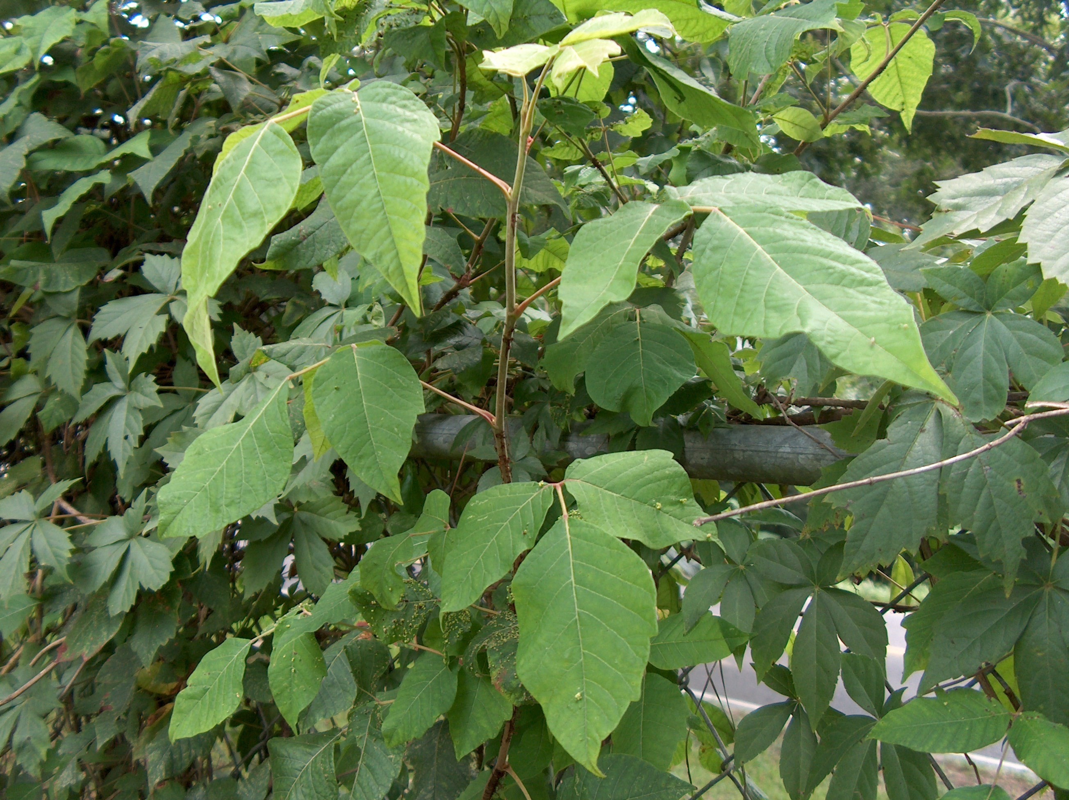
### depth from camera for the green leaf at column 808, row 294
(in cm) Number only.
40.0

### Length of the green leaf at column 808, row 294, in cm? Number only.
14.8

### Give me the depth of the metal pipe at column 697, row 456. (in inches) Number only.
25.5

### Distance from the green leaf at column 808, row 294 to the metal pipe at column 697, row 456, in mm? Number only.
265

